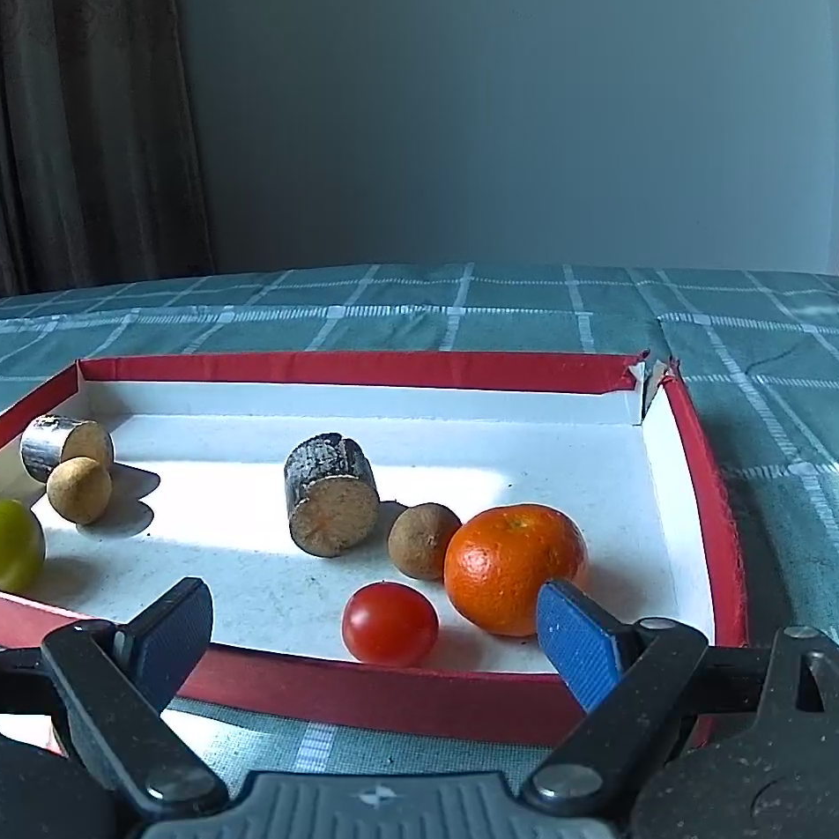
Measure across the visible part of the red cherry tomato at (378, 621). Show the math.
Physical size ≈ 2.7 cm
Edges: (343, 617), (437, 630)
Apparent size = sqrt((437 - 343)^2 + (630 - 617)^2) = 95 px
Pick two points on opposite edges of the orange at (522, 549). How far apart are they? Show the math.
Physical size ≈ 4.2 cm
Edges: (465, 617), (556, 510)
Apparent size = sqrt((556 - 465)^2 + (617 - 510)^2) = 140 px
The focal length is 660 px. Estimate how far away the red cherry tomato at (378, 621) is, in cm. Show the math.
Depth = focal length * physical size / apparent size = 660 * 2.7 / 95 = 18.8 cm
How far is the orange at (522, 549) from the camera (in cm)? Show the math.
Depth = focal length * physical size / apparent size = 660 * 4.2 / 140 = 19.8 cm
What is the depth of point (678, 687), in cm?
7.3
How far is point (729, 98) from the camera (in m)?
0.81
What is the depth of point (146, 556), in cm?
24.6
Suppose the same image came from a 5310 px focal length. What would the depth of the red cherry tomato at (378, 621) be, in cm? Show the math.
Depth = focal length * physical size / apparent size = 5310 * 2.7 / 95 = 150.9 cm
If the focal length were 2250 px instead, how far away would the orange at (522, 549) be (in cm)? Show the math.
Depth = focal length * physical size / apparent size = 2250 * 4.2 / 140 = 67.5 cm
